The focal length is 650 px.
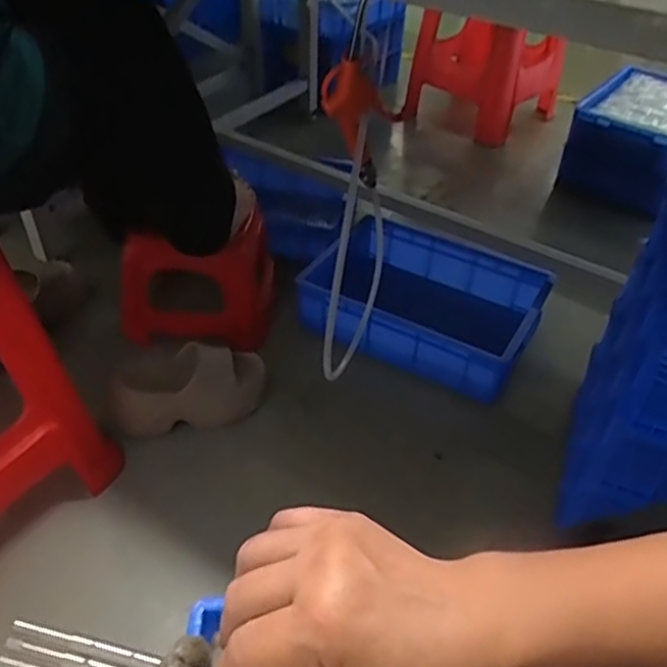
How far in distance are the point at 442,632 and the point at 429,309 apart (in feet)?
3.93

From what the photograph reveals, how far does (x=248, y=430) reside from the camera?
104.7 centimetres

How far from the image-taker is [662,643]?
11.46 inches

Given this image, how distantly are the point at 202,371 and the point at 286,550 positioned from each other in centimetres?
72.2

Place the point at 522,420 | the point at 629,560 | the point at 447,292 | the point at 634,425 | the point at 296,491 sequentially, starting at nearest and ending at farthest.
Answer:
the point at 629,560, the point at 634,425, the point at 296,491, the point at 522,420, the point at 447,292

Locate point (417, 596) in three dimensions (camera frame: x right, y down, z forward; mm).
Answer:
(36, 112, 277)

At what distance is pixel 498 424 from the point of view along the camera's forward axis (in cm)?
113.4

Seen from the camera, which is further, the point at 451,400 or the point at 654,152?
the point at 654,152

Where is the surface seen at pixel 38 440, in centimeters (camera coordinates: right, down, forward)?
(-37.9, 13.7, 83.4)

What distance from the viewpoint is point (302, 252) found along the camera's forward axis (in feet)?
4.20

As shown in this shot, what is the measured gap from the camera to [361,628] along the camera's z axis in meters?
0.26

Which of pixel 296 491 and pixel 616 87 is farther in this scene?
pixel 616 87

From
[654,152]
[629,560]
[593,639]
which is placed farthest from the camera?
[654,152]

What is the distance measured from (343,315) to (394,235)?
0.31 metres

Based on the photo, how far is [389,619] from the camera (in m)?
0.27

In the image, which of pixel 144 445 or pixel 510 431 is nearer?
pixel 144 445

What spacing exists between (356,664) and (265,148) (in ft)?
4.66

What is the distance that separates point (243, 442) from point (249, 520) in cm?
13.8

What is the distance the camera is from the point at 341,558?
0.28m

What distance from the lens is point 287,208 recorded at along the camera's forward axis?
1716 mm

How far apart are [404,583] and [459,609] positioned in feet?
0.09

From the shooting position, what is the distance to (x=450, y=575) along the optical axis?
300 mm

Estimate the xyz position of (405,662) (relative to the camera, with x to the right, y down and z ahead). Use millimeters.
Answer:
(29, 132, 260)
